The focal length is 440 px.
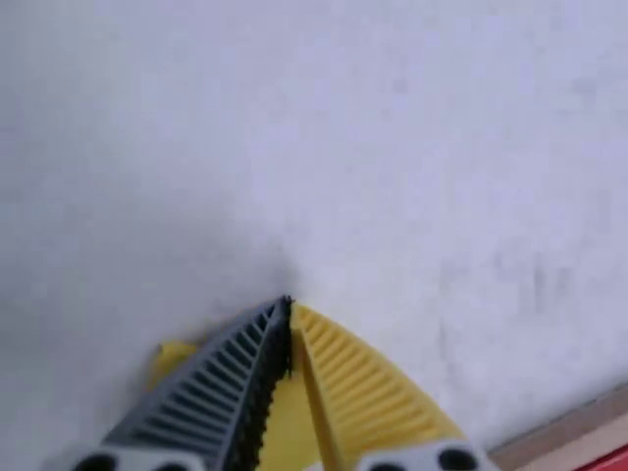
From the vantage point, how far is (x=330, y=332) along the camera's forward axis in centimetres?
11.0

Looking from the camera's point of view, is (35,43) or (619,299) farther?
(619,299)

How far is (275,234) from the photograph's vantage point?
11.2 centimetres

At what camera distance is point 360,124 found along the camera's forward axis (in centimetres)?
10.9

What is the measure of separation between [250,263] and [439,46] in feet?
0.231

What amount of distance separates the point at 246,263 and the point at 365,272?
1.22 inches

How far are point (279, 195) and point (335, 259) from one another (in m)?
0.022

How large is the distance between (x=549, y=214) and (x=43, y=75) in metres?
0.128

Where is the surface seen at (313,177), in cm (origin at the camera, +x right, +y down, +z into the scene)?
(0.0, -1.5, 11.0)

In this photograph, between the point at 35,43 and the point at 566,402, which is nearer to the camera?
the point at 35,43

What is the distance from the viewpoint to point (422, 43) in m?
0.107

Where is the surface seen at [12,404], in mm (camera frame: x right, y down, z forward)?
(-79, 44, 116)

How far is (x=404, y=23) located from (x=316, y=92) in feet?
0.087

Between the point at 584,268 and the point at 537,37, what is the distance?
61 mm

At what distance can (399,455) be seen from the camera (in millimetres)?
76

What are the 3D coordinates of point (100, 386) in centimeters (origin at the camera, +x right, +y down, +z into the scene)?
(-5.6, 3.9, 11.7)

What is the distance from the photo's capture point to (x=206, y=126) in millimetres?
106

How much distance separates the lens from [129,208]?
0.355 ft

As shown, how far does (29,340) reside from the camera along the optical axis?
11.3cm

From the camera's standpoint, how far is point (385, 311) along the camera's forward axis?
119mm
